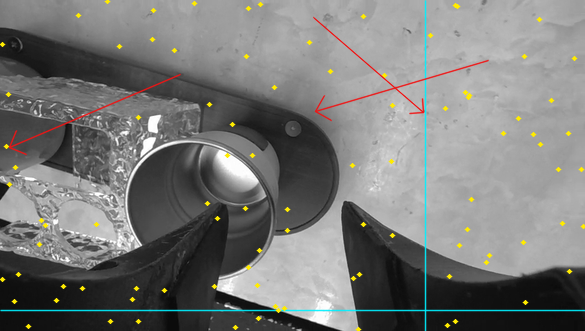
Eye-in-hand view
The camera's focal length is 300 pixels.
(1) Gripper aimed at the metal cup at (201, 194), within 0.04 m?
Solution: No.
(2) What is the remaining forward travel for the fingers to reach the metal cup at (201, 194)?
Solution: 0.032 m.
